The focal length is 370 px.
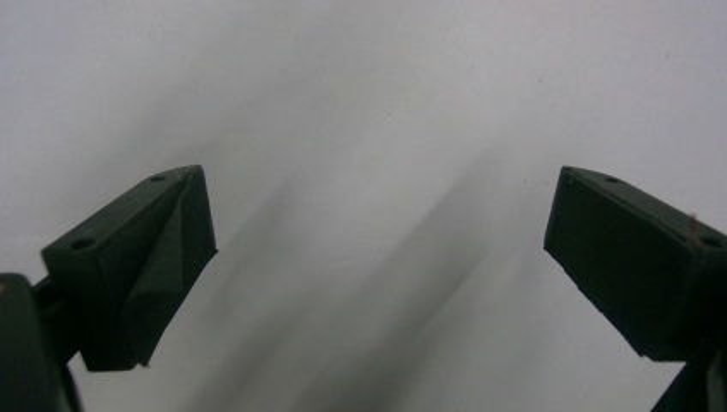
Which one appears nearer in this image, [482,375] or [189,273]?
[189,273]

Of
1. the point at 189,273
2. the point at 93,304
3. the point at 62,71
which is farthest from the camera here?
the point at 62,71

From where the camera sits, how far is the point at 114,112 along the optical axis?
111 mm

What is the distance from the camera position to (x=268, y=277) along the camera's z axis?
0.373ft

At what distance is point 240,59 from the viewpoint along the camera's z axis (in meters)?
0.114

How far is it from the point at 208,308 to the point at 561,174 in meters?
0.104

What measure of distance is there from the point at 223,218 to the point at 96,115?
0.049m

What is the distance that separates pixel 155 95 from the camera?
0.112 metres

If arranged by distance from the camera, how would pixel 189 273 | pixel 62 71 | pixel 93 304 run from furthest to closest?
pixel 62 71 > pixel 189 273 > pixel 93 304

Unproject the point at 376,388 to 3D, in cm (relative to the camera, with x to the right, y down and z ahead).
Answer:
(0.5, 5.7, 11.5)

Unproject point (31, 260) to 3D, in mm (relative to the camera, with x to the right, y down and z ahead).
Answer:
(-97, 16, 108)

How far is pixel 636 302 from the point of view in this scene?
7.0 cm

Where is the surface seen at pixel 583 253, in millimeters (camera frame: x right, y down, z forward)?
(50, 11, 83)

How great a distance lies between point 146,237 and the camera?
68 mm

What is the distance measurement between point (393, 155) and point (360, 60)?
32 mm

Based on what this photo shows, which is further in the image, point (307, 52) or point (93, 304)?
point (307, 52)

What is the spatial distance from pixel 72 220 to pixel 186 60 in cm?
5.8

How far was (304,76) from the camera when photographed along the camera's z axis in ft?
0.380

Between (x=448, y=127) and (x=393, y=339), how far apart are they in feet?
0.227

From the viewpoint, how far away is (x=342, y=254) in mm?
116

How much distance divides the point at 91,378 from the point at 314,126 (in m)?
0.099

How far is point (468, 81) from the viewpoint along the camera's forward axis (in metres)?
0.120

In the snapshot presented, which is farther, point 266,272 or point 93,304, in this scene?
point 266,272
